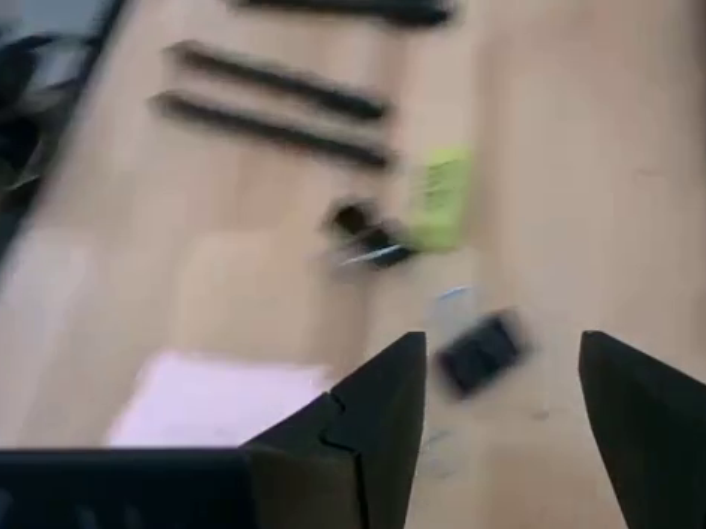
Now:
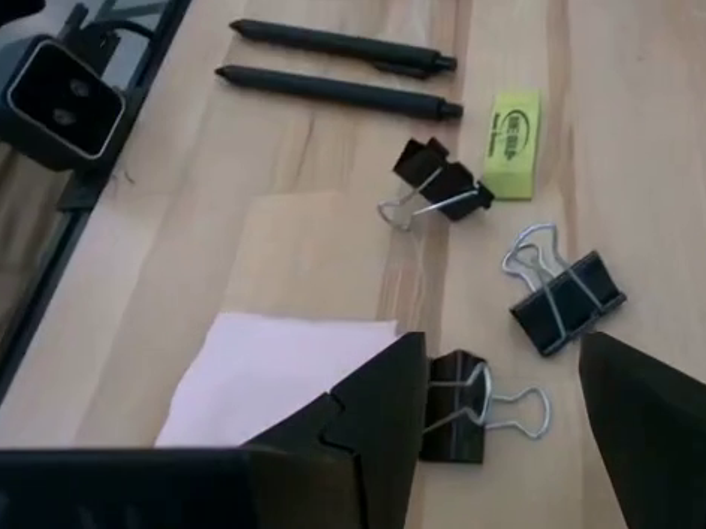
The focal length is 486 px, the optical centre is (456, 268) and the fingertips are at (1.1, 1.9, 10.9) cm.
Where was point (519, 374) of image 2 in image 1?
[435, 416]
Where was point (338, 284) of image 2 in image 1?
[272, 325]
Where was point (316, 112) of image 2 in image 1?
[257, 146]
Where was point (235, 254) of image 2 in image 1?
[173, 289]
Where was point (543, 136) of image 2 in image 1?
[470, 190]
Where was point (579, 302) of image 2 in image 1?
[491, 354]
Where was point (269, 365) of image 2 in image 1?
[208, 405]
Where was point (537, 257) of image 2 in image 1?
[457, 308]
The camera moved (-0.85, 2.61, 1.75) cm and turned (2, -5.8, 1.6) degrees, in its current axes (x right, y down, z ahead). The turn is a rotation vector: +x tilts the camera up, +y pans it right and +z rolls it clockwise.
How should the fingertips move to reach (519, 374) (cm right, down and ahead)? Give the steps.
Match in image 1: (435, 416)
Lens distortion: small
With the camera's turn undone = (435, 416) rotated by (-2, 5.8, -1.6) degrees = (489, 435)
Shift in y = 435 - 374 = 61 px
Pixels from centre = 435 - 268 = 167 px
Depth = (focal length * move down - pixels from centre * move ahead) / shift = (486 * 2.61 - 167 * 1.75) / 61 = (1268.46 - 292.25) / 61 = 976.21 / 61 = 16.0 cm
Right of the camera = (x - centre x) * depth / focal length = (519 - 456) * 16.0 / 486 = 2.1 cm
Down from the camera = (y - centre y) * depth / focal length = (374 - 268) * 16.0 / 486 = 3.5 cm
Offset = (right, down, depth) - fingertips = (2.1, 3.5, 16.0) - (1.1, 1.9, 10.9) = (1.0, 1.6, 5.1) cm
Between the fingers? no
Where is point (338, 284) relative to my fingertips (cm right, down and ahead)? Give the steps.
Match in image 1: (272, 325)
Lens distortion: small
With the camera's turn undone = (272, 325) rotated by (-2, 5.8, -1.6) degrees = (327, 344)
Shift in y = 344 - 284 = 60 px
Pixels from centre = 344 - 268 = 76 px
Depth = (focal length * move down - pixels from centre * move ahead) / shift = (486 * 2.61 - 76 * 1.75) / 60 = (1268.46 - 133) / 60 = 1135.46 / 60 = 18.9 cm
Right of the camera = (x - centre x) * depth / focal length = (338 - 456) * 18.9 / 486 = -4.6 cm
Down from the camera = (y - centre y) * depth / focal length = (284 - 268) * 18.9 / 486 = 0.6 cm
Offset = (right, down, depth) - fingertips = (-4.6, 0.6, 18.9) - (1.1, 1.9, 10.9) = (-5.7, -1.3, 8.0) cm
Between the fingers? no
